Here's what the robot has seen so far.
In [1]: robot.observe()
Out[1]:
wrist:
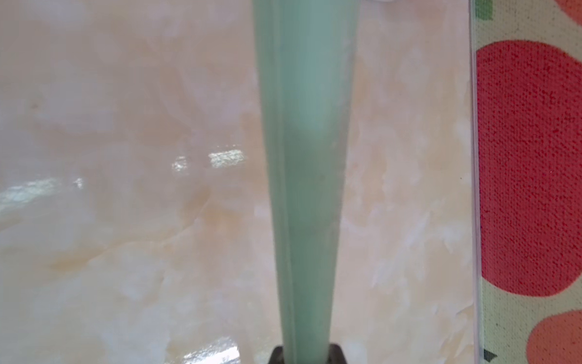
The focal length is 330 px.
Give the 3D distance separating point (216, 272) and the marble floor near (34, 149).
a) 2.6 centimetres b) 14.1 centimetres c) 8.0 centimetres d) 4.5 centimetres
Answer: c) 8.0 centimetres
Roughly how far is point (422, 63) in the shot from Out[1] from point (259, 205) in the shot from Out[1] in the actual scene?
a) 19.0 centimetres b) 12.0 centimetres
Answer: b) 12.0 centimetres
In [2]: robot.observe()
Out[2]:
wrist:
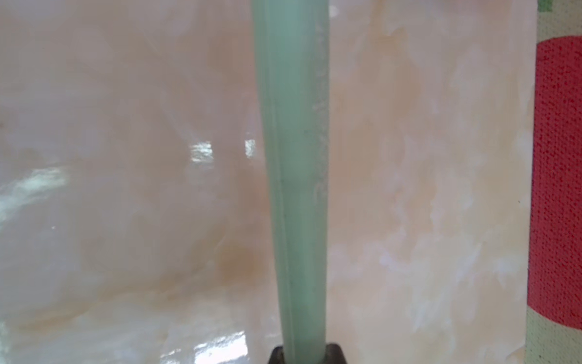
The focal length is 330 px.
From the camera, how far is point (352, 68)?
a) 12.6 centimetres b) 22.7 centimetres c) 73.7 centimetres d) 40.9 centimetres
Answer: a) 12.6 centimetres
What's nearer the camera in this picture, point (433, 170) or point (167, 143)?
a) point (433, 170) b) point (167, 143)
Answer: b) point (167, 143)
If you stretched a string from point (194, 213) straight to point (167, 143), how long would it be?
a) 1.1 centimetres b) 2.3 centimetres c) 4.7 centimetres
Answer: b) 2.3 centimetres
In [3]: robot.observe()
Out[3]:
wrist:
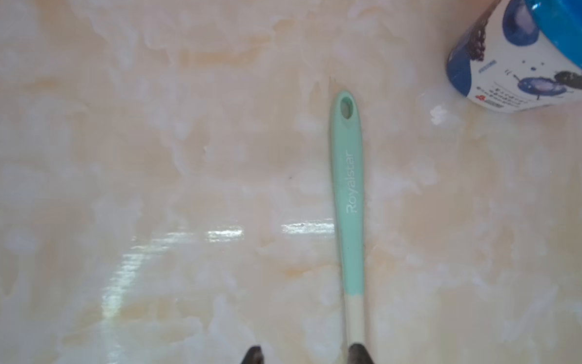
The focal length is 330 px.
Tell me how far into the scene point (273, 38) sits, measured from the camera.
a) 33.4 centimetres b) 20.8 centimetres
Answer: b) 20.8 centimetres
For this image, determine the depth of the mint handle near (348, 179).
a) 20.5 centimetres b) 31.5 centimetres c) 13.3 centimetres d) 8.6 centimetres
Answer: a) 20.5 centimetres
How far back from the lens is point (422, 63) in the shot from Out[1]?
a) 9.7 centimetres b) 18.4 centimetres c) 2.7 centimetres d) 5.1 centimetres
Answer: b) 18.4 centimetres
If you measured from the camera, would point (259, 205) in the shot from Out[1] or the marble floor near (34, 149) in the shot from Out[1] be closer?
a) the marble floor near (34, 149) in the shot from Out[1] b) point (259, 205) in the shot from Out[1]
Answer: a) the marble floor near (34, 149) in the shot from Out[1]
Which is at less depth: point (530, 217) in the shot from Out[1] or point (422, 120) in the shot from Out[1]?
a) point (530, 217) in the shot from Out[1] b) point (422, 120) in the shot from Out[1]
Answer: b) point (422, 120) in the shot from Out[1]
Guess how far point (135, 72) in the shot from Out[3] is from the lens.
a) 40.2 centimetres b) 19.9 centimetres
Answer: b) 19.9 centimetres
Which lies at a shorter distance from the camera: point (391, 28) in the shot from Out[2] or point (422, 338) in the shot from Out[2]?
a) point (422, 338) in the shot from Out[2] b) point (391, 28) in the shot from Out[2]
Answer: b) point (391, 28) in the shot from Out[2]
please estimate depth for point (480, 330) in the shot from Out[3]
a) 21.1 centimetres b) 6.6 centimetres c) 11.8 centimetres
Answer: a) 21.1 centimetres
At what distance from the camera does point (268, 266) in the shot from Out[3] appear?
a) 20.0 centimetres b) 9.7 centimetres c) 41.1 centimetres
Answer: a) 20.0 centimetres
